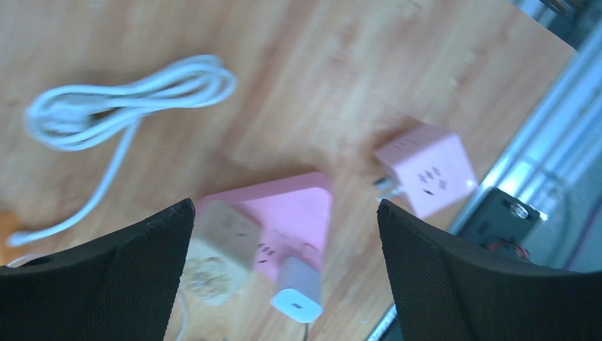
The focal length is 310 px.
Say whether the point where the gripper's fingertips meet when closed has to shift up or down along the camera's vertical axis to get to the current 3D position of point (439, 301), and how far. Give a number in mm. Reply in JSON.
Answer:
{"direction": "down", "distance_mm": 18}

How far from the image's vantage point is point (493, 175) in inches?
12.88

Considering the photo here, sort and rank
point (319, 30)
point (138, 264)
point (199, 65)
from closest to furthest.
point (138, 264) < point (199, 65) < point (319, 30)

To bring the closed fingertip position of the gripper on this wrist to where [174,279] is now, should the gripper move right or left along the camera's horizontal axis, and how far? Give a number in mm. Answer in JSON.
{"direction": "left", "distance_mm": 46}

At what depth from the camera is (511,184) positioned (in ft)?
1.09

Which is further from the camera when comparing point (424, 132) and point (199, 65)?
point (424, 132)

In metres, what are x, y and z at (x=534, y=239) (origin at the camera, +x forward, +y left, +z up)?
(0.351, -0.274, -0.081)

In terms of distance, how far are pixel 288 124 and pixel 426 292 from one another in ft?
0.73

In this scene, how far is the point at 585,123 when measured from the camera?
12.52 inches

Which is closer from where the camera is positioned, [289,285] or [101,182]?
[289,285]

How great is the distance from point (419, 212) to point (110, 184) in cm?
29.7

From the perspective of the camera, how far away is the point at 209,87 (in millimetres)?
263

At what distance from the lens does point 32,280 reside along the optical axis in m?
0.06

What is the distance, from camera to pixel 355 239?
0.34 m

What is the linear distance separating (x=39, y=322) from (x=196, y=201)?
0.838 feet

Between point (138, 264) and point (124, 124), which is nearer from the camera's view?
point (138, 264)

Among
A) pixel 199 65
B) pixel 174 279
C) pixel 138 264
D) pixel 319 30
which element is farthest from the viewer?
pixel 319 30

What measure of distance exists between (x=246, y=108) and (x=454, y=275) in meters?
0.25

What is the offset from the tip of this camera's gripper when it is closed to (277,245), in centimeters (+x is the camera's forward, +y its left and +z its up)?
(14.1, 1.4, -5.3)

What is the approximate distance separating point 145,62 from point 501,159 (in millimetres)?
368

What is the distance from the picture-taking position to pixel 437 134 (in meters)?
0.26

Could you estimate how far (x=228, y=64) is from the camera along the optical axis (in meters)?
0.28

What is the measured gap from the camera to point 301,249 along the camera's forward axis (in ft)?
0.95

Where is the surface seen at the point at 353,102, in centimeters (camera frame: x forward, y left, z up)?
(29.6, -5.3, 6.4)

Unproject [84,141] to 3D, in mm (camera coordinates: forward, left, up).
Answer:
(274, 193, 25)

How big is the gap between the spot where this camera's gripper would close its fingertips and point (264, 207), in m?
0.13

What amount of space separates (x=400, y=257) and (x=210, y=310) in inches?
11.83
